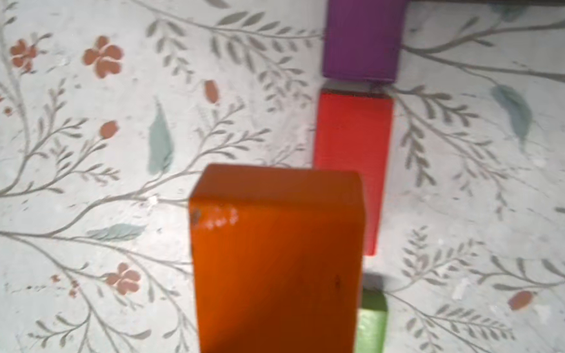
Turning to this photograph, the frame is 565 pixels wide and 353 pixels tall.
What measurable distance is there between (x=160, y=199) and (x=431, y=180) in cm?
11.8

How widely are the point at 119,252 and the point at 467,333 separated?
0.527 feet

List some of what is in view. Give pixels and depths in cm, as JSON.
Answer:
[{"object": "orange block", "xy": [275, 295], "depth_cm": 7.6}, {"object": "red block", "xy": [353, 140], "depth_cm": 16.6}]

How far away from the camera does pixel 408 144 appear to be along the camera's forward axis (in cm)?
17.9

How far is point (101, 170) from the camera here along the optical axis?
0.637 ft

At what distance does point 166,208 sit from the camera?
19.6 cm

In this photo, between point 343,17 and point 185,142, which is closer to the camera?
point 343,17

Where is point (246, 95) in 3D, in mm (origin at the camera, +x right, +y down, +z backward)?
(-15, -32, -180)

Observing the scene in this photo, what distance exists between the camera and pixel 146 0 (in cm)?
17.3

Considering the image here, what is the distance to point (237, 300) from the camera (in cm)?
7.7

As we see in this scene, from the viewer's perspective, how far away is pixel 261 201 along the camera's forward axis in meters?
0.07

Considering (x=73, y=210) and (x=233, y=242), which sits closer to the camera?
(x=233, y=242)

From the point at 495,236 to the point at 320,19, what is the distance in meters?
0.11

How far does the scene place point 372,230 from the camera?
0.582ft

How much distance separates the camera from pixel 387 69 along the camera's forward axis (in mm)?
158

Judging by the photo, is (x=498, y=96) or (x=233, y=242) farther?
(x=498, y=96)

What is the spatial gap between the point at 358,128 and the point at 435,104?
36 mm

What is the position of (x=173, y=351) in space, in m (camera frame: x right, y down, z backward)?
(-0.052, 0.077, -0.215)
